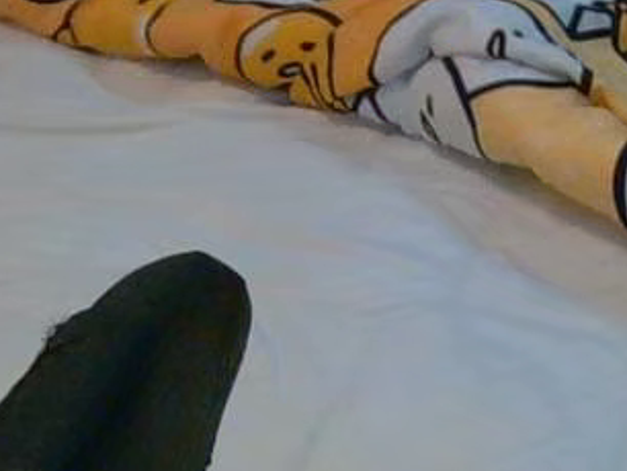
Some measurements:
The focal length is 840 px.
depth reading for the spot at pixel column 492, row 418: 33 cm
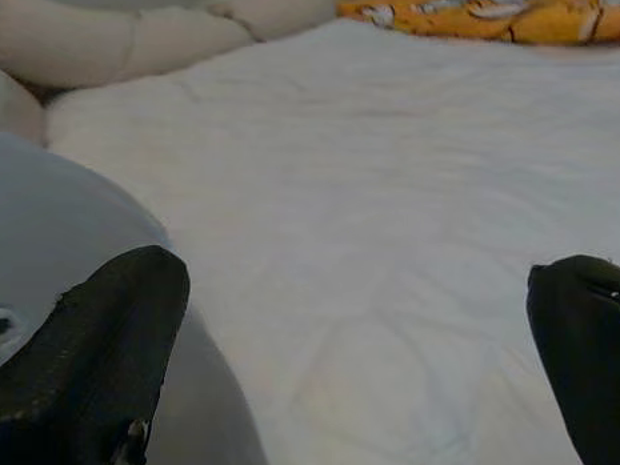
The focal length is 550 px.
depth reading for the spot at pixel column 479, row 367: 35 cm
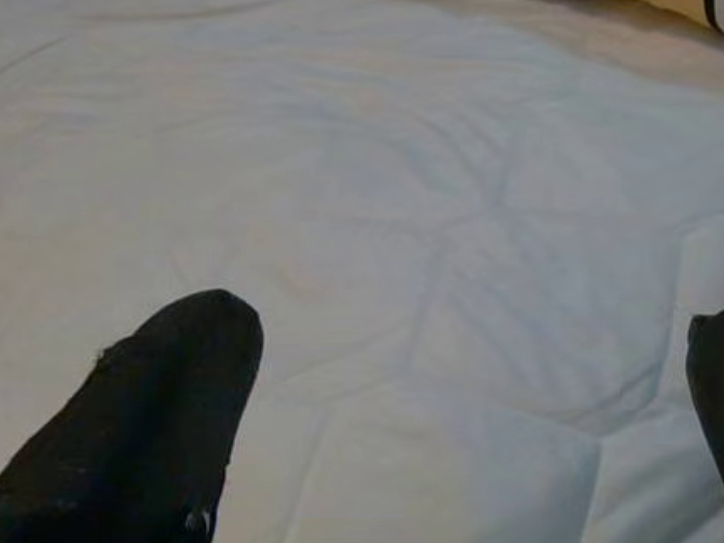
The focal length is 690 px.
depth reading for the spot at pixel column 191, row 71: 55 cm
